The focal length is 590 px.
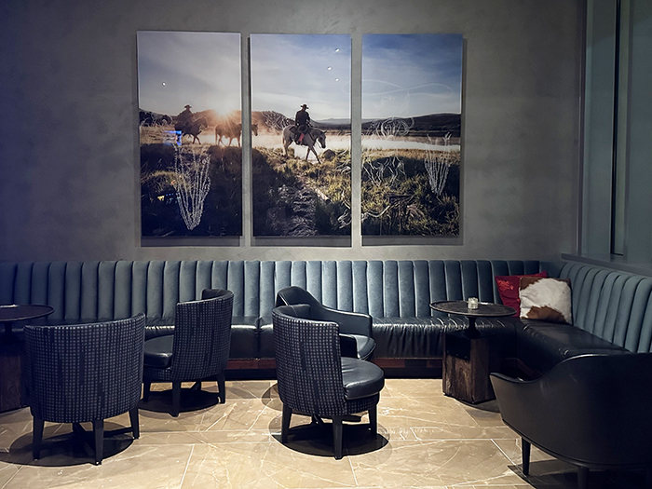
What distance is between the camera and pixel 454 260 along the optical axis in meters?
5.78

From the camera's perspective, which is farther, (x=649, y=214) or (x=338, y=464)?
(x=649, y=214)

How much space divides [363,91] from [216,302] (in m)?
2.71

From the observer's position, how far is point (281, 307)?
385 centimetres

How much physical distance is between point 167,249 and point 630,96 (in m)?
4.46

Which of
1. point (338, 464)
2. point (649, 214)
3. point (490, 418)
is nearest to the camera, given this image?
point (338, 464)

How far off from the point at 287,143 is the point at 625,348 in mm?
3408

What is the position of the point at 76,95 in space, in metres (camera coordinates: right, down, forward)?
(-2.40, -1.43, 5.63)

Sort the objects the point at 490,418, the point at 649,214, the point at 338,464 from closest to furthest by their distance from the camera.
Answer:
the point at 338,464
the point at 490,418
the point at 649,214

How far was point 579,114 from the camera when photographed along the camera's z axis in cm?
580

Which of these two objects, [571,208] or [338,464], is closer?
[338,464]

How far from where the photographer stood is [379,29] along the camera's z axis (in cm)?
572

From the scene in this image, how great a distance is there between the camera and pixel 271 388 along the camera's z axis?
15.9 ft

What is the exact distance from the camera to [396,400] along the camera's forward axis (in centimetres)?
454

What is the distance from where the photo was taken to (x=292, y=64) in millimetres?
5652

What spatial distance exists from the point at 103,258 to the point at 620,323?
4.61 metres

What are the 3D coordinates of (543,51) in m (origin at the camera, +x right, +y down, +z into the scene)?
(2.15, -1.91, 5.79)

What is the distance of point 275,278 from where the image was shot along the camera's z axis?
5555 millimetres

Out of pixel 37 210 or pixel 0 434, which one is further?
pixel 37 210

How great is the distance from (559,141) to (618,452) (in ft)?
12.8

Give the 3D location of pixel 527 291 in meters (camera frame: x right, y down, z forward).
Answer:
(1.80, 0.42, 5.23)

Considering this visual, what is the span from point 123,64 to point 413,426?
13.9ft

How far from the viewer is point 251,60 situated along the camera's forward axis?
5.64 meters
